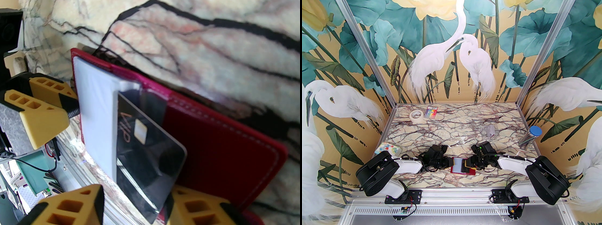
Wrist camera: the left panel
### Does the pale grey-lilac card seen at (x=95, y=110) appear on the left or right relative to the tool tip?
left

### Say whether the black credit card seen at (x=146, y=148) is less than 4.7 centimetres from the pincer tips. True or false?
true

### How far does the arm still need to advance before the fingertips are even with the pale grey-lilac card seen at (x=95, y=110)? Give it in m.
0.046

